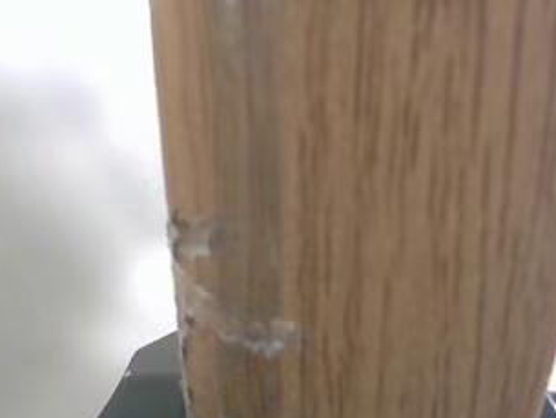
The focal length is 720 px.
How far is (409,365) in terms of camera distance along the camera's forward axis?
0.053 metres

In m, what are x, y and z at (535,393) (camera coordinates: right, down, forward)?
(0.019, 0.014, 0.054)

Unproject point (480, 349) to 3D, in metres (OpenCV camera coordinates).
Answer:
(0.015, 0.010, 0.053)

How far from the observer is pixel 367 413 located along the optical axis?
0.054m

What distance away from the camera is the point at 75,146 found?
175mm

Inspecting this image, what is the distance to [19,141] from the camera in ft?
0.526

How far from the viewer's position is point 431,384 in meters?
0.054

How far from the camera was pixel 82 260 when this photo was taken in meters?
0.168

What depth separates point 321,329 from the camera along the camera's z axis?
0.052 m

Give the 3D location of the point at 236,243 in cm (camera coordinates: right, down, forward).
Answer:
(-0.3, 0.2, 5.1)

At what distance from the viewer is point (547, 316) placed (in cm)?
5.2

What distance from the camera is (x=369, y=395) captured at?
0.176ft

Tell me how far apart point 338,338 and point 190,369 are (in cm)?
1.2
